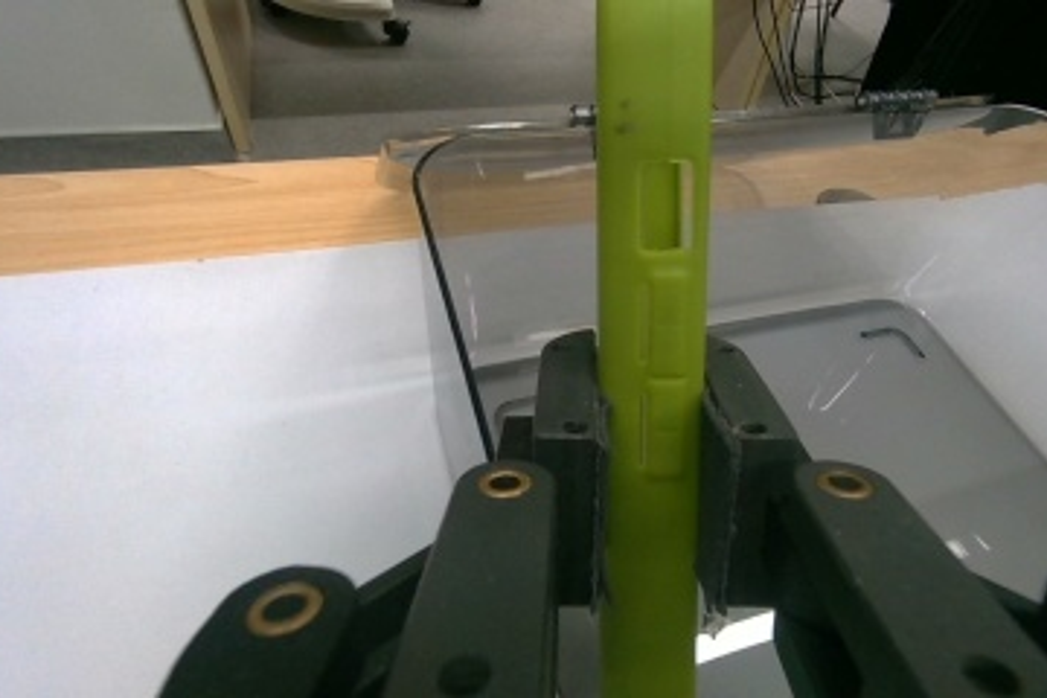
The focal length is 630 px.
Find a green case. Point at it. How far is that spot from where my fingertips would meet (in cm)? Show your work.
Where the fingertips would meet: at (628, 390), depth ≈ 11.4 cm
Green case: at (652, 292), depth ≈ 8.8 cm
Ahead = object depth − fingertip depth = 8.8 − 11.4 = -2.6 cm
Right of the fingertips ≈ 0.1 cm
Down from the fingertips ≈ -1.5 cm
Straight-line distance = √(ahead² + right² + down²) = √((-2.6)² + 0.1² + (-1.5)²) = 3.0 cm
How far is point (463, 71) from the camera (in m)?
1.62
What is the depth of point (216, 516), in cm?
19.1
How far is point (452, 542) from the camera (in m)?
0.06
